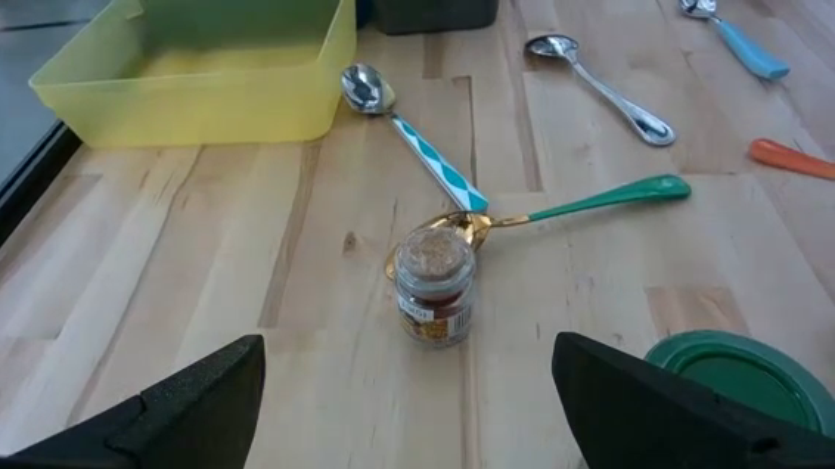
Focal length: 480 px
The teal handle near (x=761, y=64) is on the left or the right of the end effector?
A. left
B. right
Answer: B
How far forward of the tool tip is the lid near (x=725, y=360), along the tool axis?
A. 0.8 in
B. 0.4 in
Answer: B
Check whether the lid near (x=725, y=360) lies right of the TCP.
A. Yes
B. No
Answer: A
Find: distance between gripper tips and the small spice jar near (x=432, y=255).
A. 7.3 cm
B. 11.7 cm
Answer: B
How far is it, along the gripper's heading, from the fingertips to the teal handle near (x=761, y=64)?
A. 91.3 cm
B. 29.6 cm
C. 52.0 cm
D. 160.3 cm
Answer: B
